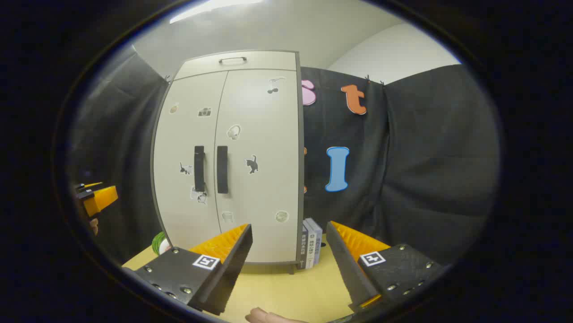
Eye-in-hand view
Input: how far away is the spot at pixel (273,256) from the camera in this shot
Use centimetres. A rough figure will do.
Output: 43 cm
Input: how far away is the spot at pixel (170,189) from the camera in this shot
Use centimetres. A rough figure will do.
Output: 36 cm
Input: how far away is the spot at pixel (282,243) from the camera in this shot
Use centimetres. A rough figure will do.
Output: 43 cm
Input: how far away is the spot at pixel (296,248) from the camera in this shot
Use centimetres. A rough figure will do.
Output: 44 cm
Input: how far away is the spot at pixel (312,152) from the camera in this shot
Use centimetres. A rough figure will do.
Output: 82 cm
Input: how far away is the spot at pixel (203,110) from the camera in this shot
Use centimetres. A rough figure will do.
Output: 38 cm
